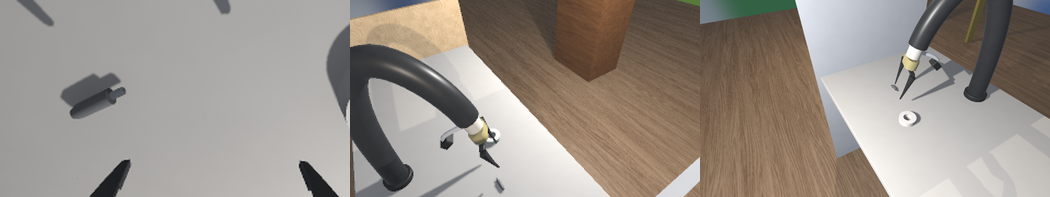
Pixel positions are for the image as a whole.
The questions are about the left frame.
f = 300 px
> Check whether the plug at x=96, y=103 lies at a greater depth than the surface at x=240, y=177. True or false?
False
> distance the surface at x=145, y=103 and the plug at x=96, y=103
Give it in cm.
Looks like 3.3 cm.
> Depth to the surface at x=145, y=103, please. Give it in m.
The camera is 0.206 m from the surface at x=145, y=103.
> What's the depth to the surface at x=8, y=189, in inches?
Somewhere near 11.8 in.
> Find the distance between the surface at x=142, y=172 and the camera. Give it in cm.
25.3 cm.
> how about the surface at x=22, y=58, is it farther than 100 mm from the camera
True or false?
True
